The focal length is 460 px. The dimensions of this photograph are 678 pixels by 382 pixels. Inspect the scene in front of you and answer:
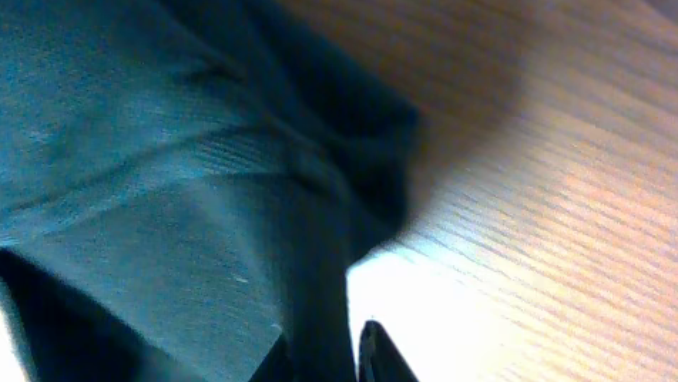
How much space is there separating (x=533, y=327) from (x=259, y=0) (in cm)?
14.2

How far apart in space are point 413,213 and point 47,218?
12.3 centimetres

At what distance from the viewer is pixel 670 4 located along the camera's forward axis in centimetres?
11.8

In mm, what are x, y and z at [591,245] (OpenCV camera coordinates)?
(81, 17, 147)

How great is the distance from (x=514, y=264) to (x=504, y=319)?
2.3 centimetres

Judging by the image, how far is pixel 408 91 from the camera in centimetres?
14.1

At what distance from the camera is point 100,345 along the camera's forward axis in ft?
0.626

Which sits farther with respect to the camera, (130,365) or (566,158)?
(130,365)

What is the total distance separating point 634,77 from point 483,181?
1.95 inches

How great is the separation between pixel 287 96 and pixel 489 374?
0.128 m

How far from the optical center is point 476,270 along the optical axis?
0.160 meters

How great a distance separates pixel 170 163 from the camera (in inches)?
5.20

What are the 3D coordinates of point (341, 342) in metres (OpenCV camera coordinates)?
(0.000, 0.028, 0.085)

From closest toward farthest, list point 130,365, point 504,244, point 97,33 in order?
point 97,33 < point 504,244 < point 130,365

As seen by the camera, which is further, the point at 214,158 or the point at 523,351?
the point at 523,351

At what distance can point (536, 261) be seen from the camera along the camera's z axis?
154 mm

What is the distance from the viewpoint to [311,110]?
14.1 centimetres

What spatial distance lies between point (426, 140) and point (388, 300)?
6.3 centimetres

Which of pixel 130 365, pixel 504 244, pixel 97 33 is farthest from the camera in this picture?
pixel 130 365

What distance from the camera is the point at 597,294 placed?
0.153 metres

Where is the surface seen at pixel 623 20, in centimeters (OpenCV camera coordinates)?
(7.5, -4.5, 12.1)

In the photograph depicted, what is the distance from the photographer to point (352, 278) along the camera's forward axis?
0.173m

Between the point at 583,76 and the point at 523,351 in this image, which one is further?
the point at 523,351
